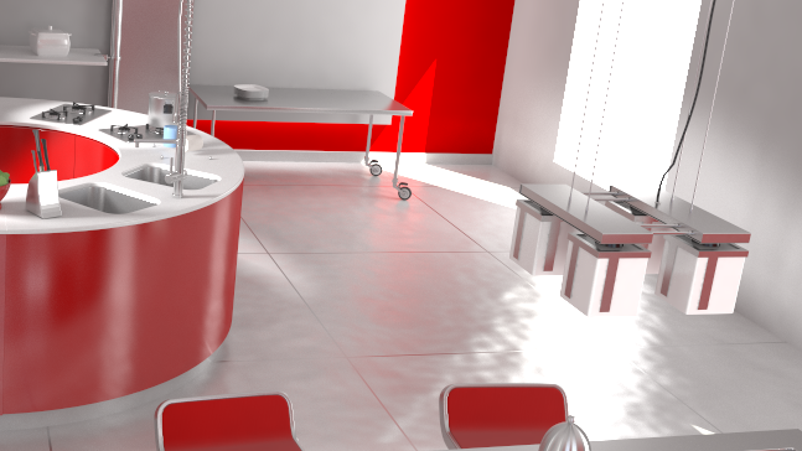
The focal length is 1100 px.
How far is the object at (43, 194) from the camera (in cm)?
440.6
